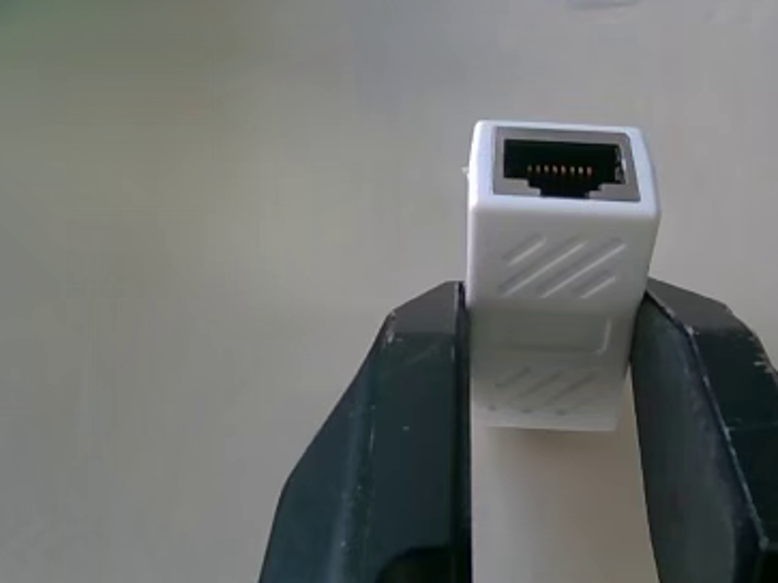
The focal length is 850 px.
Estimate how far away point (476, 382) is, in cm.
10.0
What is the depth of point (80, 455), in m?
0.107
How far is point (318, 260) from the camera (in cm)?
12.0
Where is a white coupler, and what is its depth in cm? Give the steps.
Pixel: (556, 241)
Opposite edges: (468, 272), (646, 280)
Size in pixels = sqrt((646 - 468)**2 + (280 - 272)**2) = 178 px
Real size ~ 1.9 cm
Distance = focal length * real size / size in pixels = 850 * 1.9 / 178 = 9.1 cm
